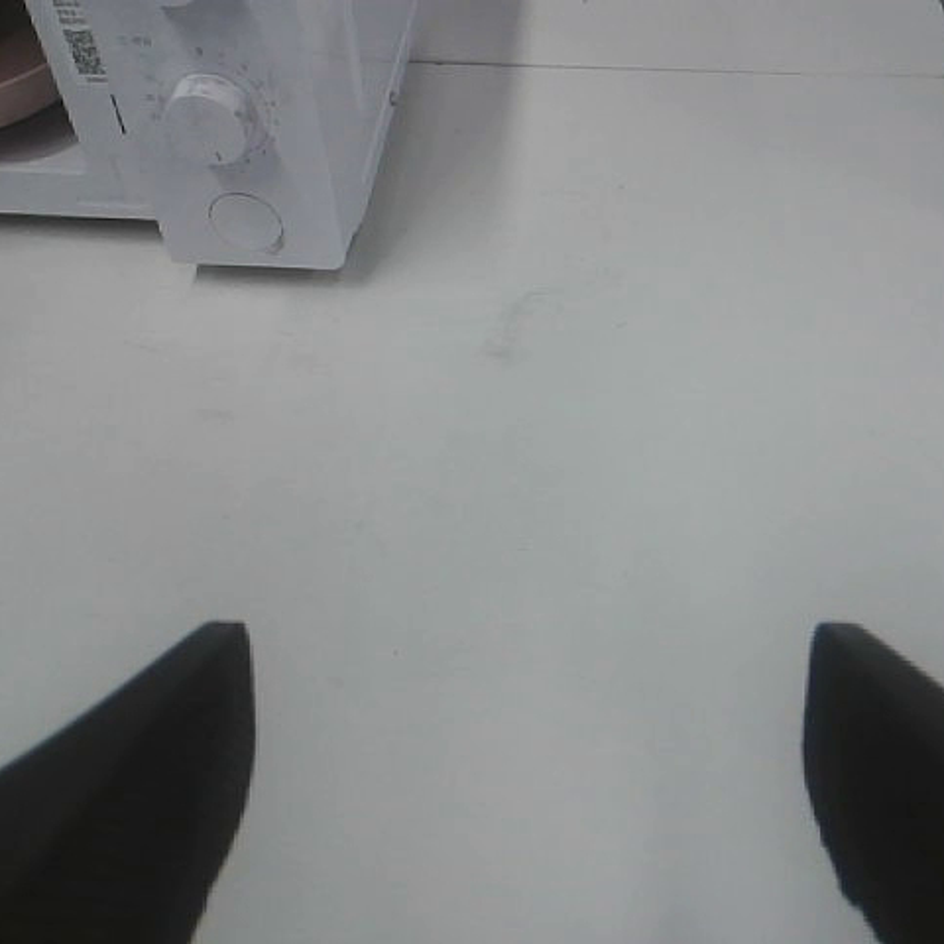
Question: In terms of width, is the round button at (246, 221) smaller than 6 cm? Answer in JSON.
Answer: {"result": true}

Question: Tell me: right or left, which way does the round control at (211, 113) have to move to be centred across the width of the photo? Answer in JSON.
Answer: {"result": "right"}

Question: Is the round control too wide for fingers limited to a 7 cm opening? Answer in JSON.
Answer: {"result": false}

